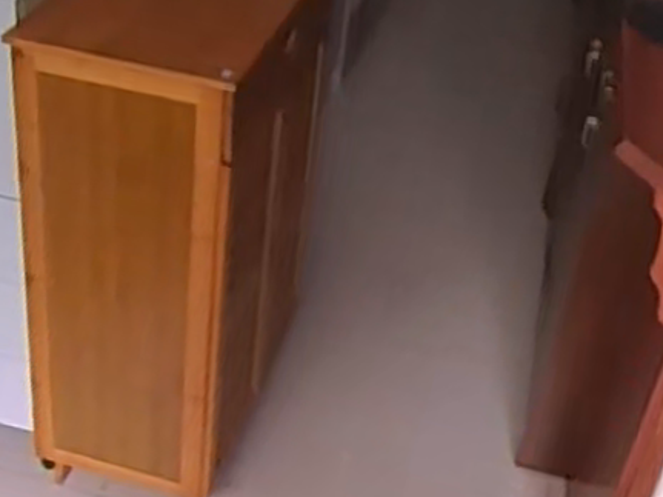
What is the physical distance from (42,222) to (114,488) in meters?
0.542

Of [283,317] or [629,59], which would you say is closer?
[629,59]

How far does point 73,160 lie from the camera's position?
1497 mm

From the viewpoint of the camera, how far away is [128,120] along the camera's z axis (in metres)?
1.481

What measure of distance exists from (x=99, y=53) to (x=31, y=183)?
0.727ft

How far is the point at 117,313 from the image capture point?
1694mm

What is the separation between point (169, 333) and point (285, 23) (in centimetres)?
52.9

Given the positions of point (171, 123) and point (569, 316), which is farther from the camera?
point (569, 316)

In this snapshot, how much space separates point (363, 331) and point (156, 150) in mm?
846

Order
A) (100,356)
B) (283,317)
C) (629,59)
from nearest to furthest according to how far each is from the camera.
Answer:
(629,59), (100,356), (283,317)

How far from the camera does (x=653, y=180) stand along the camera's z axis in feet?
4.196

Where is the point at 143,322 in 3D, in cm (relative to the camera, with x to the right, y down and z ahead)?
(-30.3, 11.9, 171.1)

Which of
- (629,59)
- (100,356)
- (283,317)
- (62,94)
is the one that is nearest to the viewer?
(62,94)

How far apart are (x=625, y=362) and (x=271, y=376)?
0.695 m

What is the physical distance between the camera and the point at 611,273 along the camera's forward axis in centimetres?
172.5

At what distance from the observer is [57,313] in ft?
5.454

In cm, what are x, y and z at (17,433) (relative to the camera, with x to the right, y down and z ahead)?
(-56.0, 32.9, 188.7)

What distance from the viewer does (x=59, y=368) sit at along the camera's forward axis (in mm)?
1722

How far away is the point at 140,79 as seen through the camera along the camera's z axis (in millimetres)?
1461

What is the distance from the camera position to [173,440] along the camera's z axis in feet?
5.949

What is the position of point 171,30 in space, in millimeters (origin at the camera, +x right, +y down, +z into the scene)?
(-231, -314, 1523)

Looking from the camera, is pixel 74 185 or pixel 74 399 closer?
pixel 74 185

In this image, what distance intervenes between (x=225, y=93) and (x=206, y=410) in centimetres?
54.3
